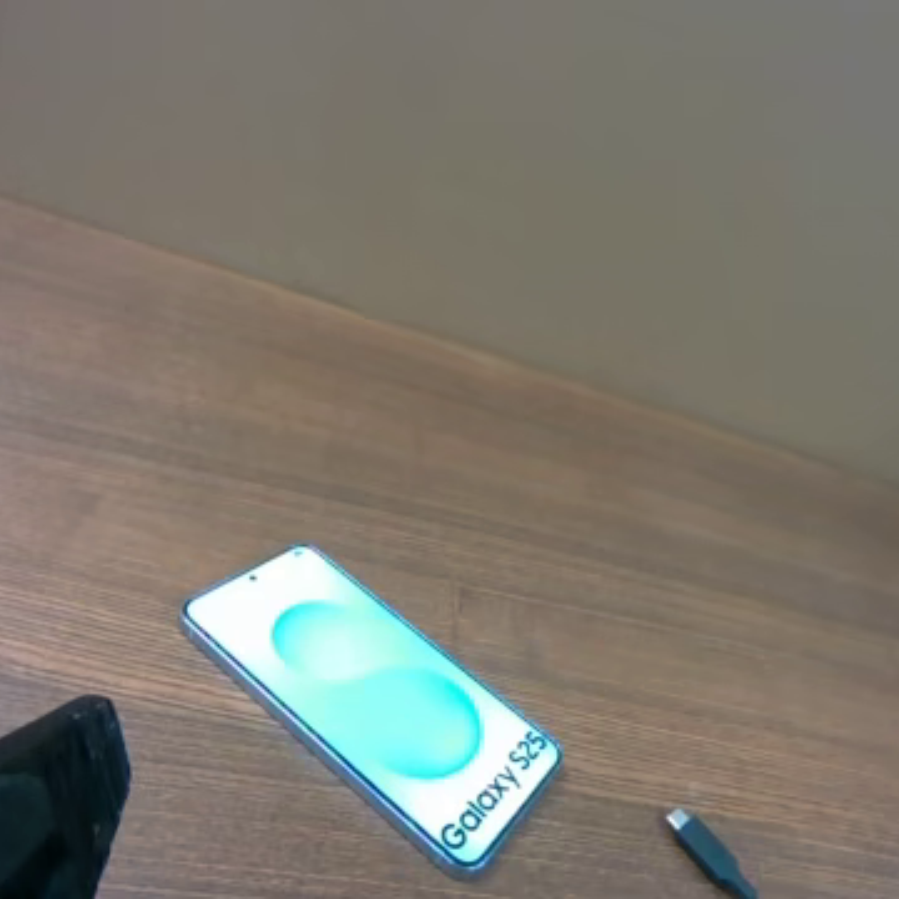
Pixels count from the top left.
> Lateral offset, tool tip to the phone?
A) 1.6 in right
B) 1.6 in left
B) 1.6 in left
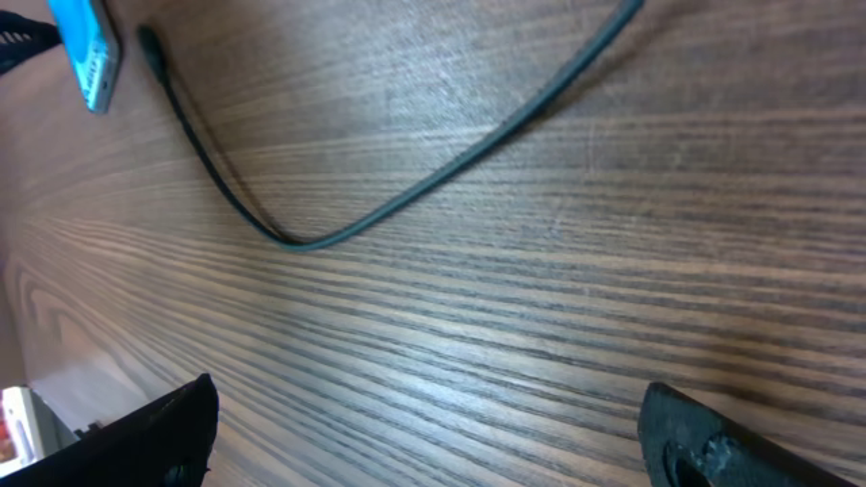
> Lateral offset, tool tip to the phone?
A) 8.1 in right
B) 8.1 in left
B) 8.1 in left
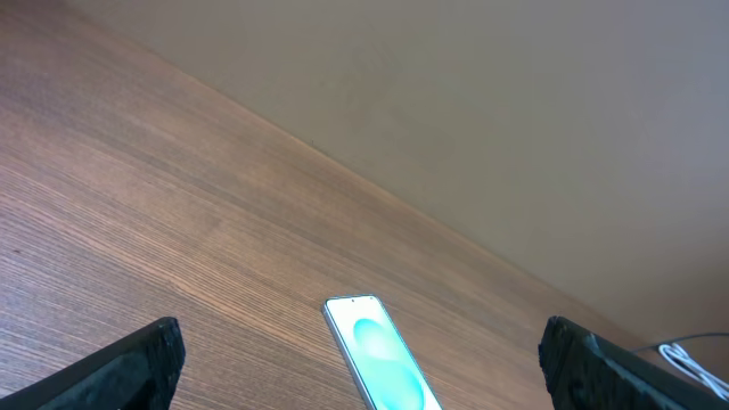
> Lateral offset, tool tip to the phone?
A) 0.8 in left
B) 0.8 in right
B) 0.8 in right
